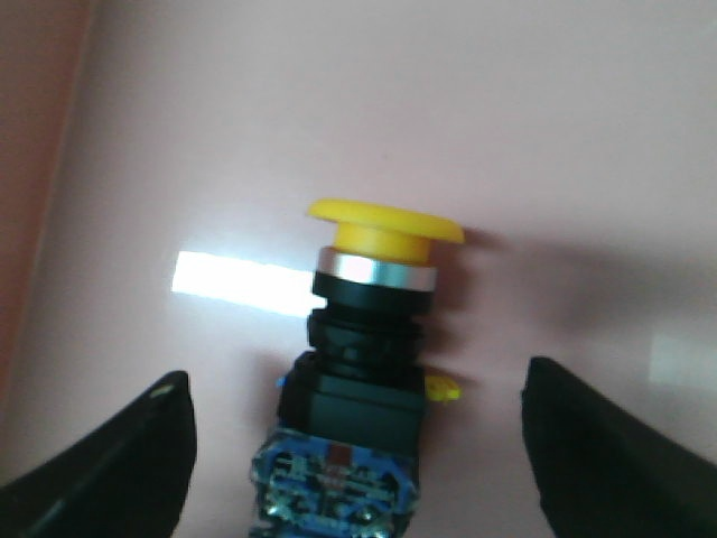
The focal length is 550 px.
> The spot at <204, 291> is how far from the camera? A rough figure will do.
6 inches
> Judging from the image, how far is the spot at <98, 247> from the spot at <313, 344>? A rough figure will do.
3 inches
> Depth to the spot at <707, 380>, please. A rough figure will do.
6 inches
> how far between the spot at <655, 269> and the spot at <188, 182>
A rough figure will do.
5 inches
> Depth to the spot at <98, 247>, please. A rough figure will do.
6 inches
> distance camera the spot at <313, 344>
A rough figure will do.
5 inches
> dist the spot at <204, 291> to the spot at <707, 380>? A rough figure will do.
6 inches
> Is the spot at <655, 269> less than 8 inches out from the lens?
yes
